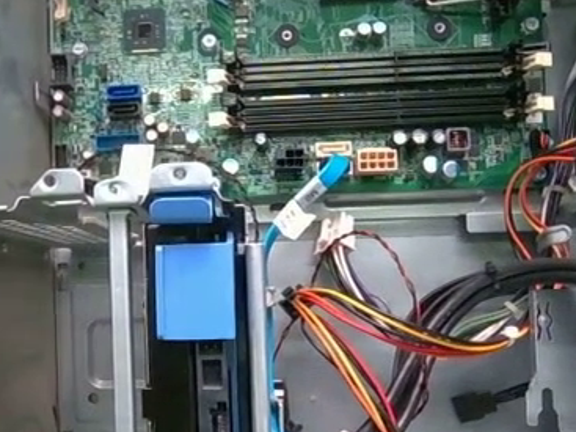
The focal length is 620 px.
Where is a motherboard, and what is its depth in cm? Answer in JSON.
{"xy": [253, 32], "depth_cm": 31.1}
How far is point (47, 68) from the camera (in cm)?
31.4
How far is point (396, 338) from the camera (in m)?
0.25
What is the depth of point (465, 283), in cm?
26.8
